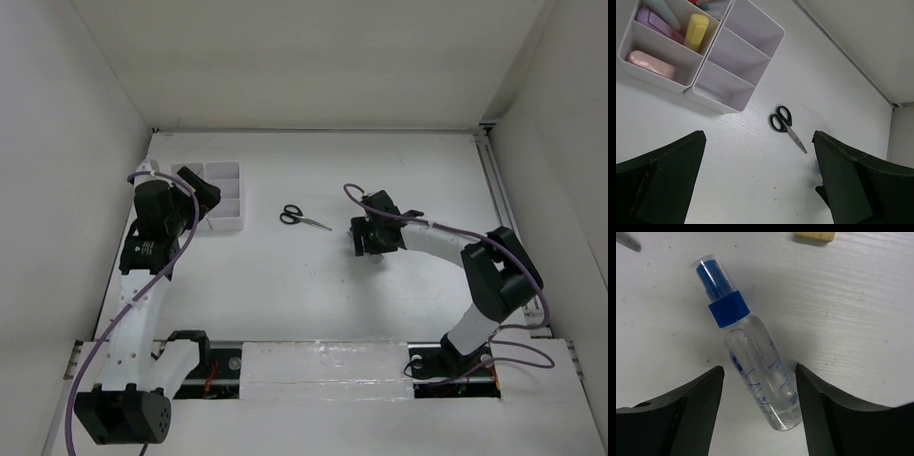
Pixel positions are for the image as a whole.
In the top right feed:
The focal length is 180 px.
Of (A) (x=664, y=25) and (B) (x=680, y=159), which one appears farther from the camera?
(A) (x=664, y=25)

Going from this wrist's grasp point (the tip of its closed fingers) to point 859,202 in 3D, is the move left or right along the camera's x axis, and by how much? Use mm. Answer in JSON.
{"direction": "right", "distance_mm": 46}

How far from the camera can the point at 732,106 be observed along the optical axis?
362mm

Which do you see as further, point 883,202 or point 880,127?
point 880,127

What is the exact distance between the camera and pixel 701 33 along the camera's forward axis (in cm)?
25.0

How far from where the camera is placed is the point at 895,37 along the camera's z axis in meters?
0.546

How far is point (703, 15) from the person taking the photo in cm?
24.7

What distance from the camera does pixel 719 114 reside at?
0.369 m

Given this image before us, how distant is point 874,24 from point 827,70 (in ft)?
0.591

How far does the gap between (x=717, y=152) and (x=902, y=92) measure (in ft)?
2.688

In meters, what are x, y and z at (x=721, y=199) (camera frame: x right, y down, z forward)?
(-0.089, 0.167, 0.360)

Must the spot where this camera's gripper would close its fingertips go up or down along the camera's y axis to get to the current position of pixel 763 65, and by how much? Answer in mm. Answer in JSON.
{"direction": "up", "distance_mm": 102}

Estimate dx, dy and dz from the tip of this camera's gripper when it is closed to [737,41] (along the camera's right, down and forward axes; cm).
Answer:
(-4.0, -13.3, 13.9)

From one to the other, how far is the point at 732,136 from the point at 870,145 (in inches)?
23.02

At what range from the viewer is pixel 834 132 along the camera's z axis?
582 mm

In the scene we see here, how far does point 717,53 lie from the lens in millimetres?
335

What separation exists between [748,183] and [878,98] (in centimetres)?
68.8

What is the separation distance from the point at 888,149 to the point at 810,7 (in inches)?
26.98

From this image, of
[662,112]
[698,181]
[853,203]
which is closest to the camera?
[853,203]

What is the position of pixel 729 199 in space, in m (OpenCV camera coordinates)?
(-0.075, 0.174, 0.370)

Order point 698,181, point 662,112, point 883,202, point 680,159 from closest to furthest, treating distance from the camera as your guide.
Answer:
1. point 883,202
2. point 680,159
3. point 662,112
4. point 698,181

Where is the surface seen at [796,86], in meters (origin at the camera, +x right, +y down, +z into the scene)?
(0.082, -0.078, 0.499)

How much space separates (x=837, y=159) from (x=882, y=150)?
81.4 centimetres

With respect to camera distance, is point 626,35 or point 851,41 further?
point 851,41

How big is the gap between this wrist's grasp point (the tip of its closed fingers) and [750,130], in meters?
0.261

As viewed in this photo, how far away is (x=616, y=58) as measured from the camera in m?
0.280

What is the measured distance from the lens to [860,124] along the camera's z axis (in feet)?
2.224
